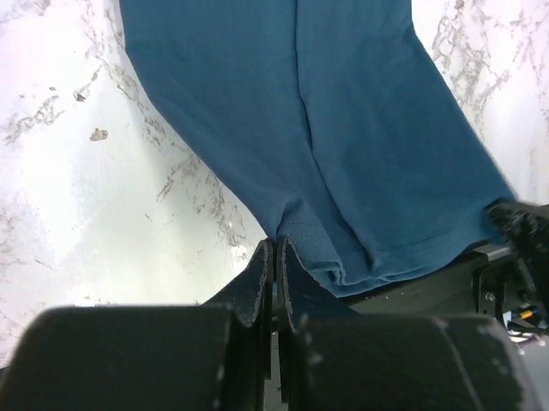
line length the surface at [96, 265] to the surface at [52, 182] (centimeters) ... 6.0
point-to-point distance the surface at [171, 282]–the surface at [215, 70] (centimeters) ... 15.6
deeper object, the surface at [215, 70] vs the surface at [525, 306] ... surface at [525, 306]
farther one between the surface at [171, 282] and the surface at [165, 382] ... surface at [171, 282]
